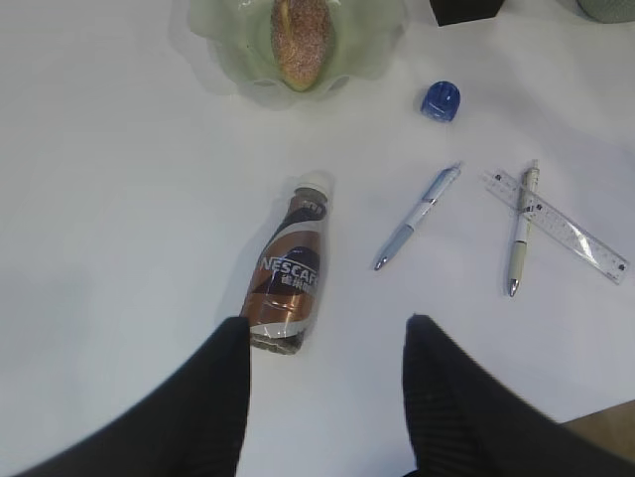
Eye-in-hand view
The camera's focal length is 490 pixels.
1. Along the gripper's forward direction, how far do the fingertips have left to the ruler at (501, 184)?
38.4 cm.
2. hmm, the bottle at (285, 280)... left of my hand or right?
Left.
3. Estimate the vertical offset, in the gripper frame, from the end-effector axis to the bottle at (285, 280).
Down by 11.7 cm.
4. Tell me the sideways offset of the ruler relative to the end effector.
Right by 18.3 cm.
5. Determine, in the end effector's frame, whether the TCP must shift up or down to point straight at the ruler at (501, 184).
Down.
